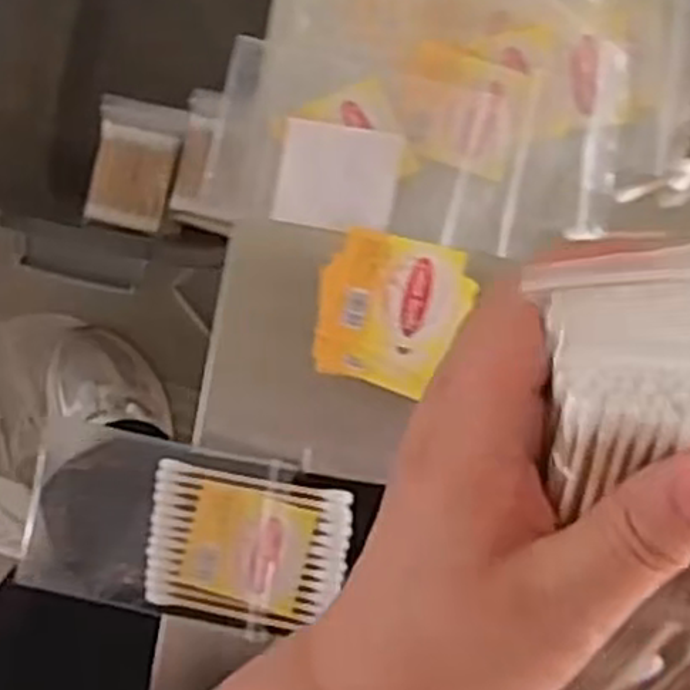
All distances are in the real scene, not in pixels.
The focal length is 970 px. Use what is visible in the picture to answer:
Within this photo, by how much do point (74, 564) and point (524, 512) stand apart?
0.648 feet

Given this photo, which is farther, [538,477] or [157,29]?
[157,29]

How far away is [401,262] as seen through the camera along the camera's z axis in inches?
14.23

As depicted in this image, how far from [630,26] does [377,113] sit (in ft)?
0.297

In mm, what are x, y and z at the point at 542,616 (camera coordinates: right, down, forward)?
(44, 62, 241)

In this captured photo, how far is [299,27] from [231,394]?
14.1cm

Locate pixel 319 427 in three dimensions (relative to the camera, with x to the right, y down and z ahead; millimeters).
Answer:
(-10, 30, 368)

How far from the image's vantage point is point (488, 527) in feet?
0.808

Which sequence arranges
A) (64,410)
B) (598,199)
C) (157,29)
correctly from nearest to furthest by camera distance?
(598,199), (64,410), (157,29)

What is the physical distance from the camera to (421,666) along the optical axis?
0.253m

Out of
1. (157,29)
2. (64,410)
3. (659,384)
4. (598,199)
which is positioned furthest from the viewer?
(157,29)

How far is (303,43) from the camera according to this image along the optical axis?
0.357 m

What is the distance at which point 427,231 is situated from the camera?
364 mm

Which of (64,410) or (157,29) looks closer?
(64,410)

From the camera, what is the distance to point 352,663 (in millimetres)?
262

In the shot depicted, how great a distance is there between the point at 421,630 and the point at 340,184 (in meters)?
0.171

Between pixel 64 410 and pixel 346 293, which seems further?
pixel 64 410

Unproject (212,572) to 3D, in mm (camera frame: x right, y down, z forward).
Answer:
(-50, 84, 364)

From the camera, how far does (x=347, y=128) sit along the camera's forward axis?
0.359 m

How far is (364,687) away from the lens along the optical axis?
0.258 meters

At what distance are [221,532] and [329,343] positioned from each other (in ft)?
0.265

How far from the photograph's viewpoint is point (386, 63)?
35.7cm

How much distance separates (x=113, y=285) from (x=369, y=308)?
0.349m
